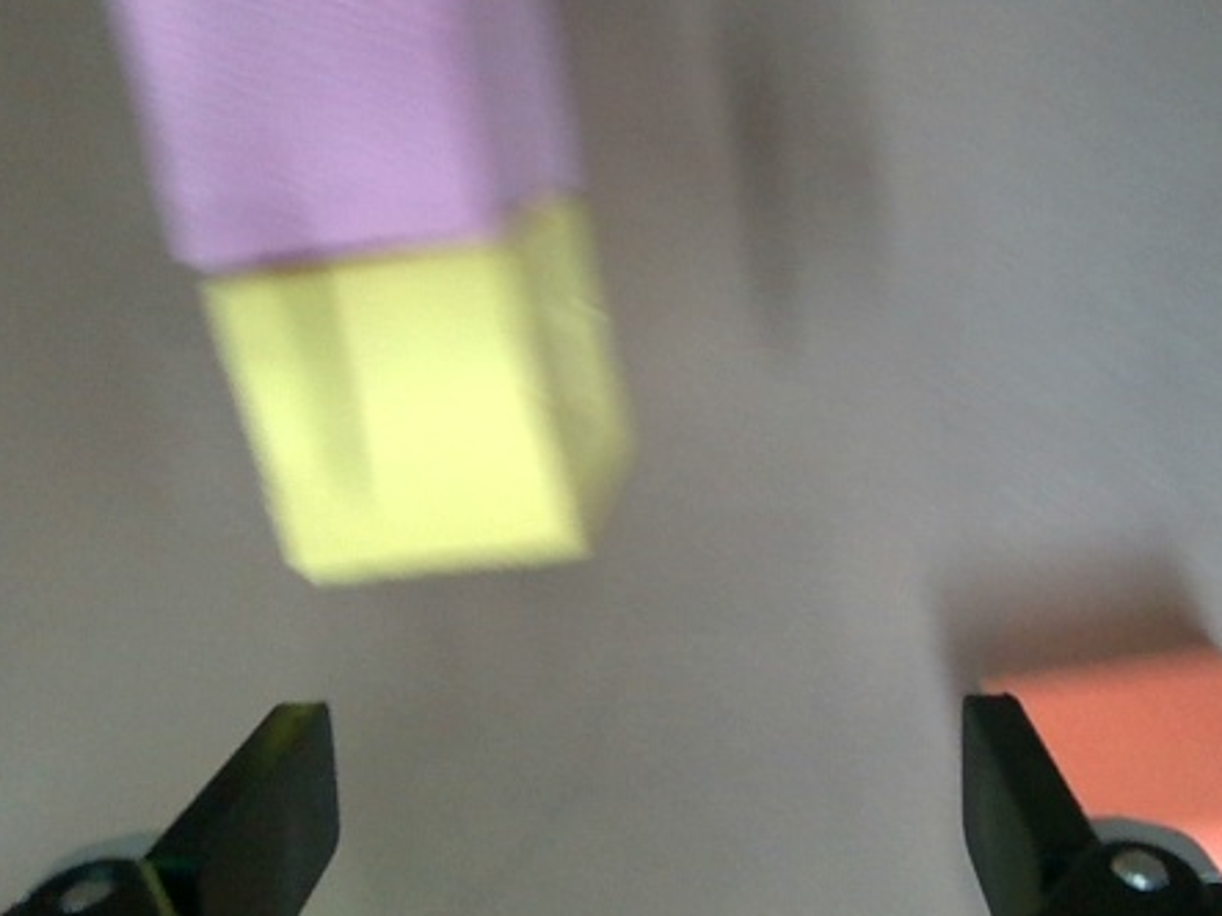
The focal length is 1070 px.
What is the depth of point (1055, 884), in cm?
10.6
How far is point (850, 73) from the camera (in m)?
0.237
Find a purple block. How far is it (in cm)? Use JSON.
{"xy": [348, 75], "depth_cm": 18.3}
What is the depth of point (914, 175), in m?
0.241
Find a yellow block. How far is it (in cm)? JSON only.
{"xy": [428, 398], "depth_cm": 20.1}
